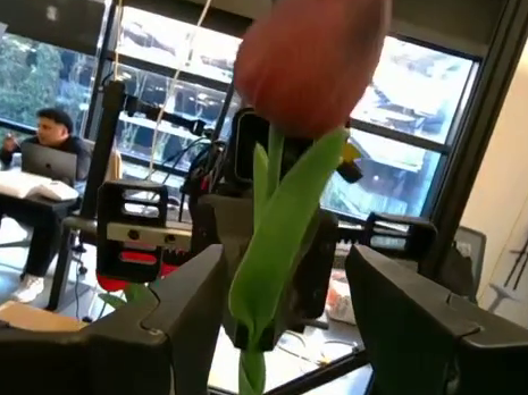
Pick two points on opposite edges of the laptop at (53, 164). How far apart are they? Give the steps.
Physical span ≈ 29.9 cm
Opposite edges: (21, 156), (75, 171)
Span in the image = √((75 − 21)² + (171 − 156)²) = 56 px
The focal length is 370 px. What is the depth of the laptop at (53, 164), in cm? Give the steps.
Distance = focal length × physical span ÷ span in the image = 370 × 29.9 ÷ 56 = 197.6 cm
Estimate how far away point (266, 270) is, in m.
0.117
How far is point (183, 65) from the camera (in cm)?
301.7
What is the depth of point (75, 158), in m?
2.059
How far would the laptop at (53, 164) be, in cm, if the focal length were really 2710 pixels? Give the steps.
Distance = focal length × physical span ÷ span in the image = 2710 × 29.9 ÷ 56 = 1446.9 cm
